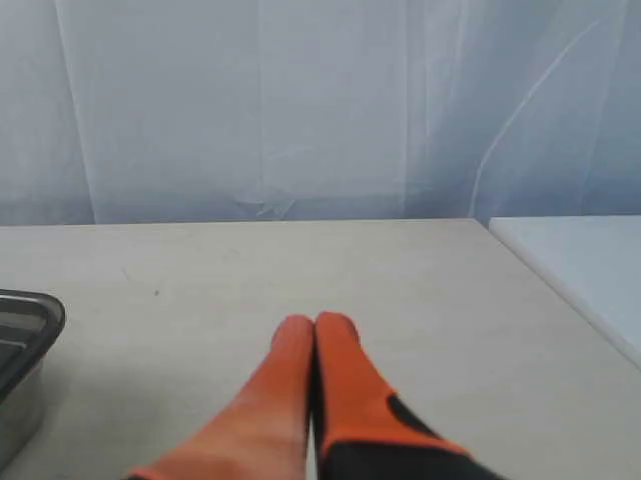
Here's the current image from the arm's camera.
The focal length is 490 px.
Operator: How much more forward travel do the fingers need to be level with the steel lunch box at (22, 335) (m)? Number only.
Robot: 0.179
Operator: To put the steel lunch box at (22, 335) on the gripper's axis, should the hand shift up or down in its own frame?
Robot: down
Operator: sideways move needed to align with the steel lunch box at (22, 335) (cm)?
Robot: left 19.1
